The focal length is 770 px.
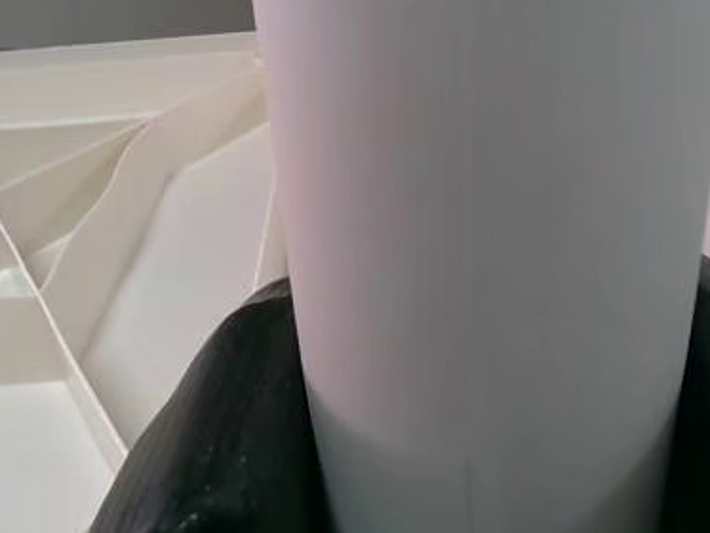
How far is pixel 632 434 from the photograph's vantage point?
0.063 metres

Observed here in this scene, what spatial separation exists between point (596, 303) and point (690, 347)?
14 millimetres

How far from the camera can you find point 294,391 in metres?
0.068

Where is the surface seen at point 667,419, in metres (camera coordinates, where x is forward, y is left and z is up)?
(0.065, -0.027, -0.013)

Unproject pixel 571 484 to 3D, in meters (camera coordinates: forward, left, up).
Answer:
(0.063, -0.018, -0.018)

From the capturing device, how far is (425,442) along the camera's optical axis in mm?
63

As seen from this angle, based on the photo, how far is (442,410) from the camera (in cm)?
6.1

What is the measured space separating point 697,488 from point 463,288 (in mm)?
27

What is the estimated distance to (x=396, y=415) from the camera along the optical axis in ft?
0.207

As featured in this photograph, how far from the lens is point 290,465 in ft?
0.215

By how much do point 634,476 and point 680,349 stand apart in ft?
0.038

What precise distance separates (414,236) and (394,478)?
2.2 cm

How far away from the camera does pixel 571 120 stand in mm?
53

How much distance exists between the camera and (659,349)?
61 millimetres

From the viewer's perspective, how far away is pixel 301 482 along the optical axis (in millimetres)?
68

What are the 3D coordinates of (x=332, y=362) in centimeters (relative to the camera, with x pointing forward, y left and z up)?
(6.5, 0.2, -0.8)
